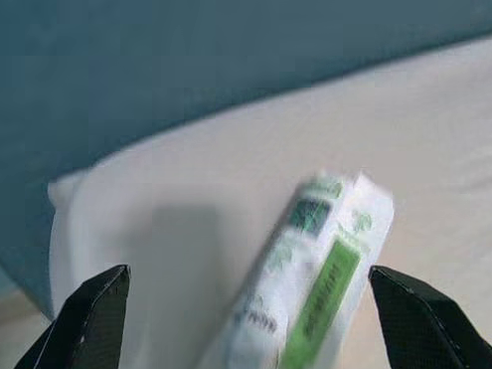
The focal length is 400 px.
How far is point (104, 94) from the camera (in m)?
0.238
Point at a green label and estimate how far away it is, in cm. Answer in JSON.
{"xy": [322, 304], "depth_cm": 17.4}
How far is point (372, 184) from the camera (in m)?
0.224
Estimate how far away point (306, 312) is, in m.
0.169
